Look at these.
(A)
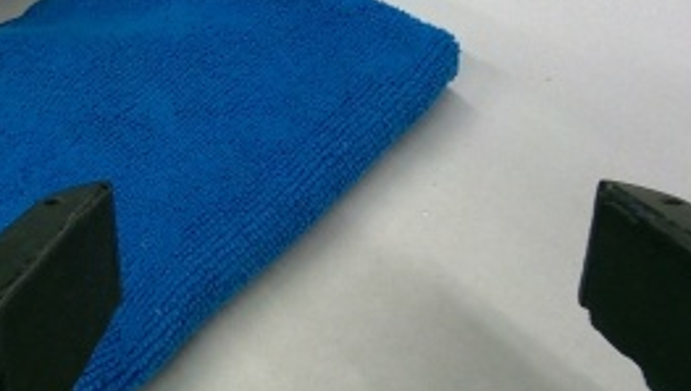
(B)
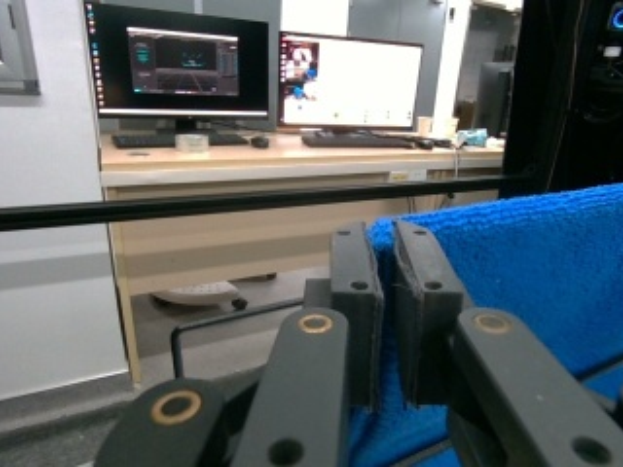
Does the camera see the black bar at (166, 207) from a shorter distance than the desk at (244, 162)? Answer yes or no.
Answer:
Yes.
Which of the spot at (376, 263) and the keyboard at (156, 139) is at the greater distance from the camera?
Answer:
the keyboard at (156, 139)
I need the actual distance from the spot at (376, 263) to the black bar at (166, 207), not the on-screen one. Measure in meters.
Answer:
They're about 0.918 meters apart.
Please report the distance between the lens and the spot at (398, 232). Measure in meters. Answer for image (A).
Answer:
Its depth is about 0.156 meters.
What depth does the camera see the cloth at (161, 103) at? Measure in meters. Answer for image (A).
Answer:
0.174 meters or so.
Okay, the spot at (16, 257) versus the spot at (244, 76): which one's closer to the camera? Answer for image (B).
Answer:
The spot at (16, 257) is the nearer one.
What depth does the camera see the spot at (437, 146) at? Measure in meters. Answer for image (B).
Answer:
Roughly 1.751 meters.
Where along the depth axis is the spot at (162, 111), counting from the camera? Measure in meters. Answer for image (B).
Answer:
1.539 meters, roughly.
